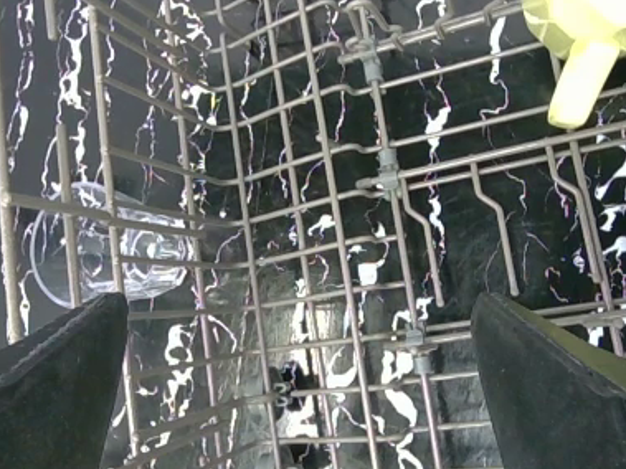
> What distance is point (304, 336) from the camera at?
45.4 centimetres.
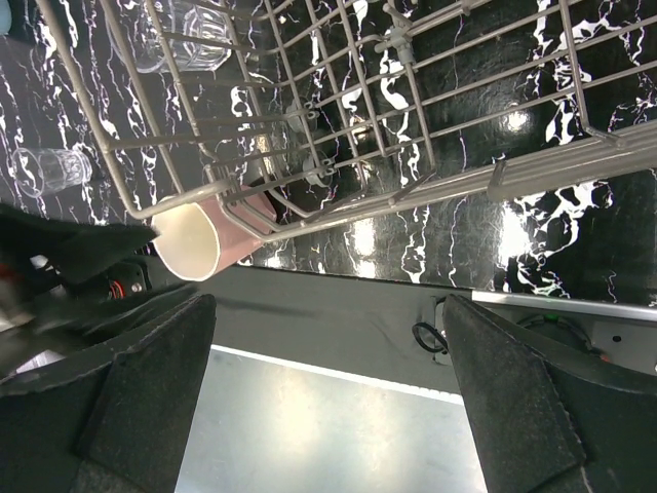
> What distance is point (611, 96) from the camera at?
29.2 centimetres.
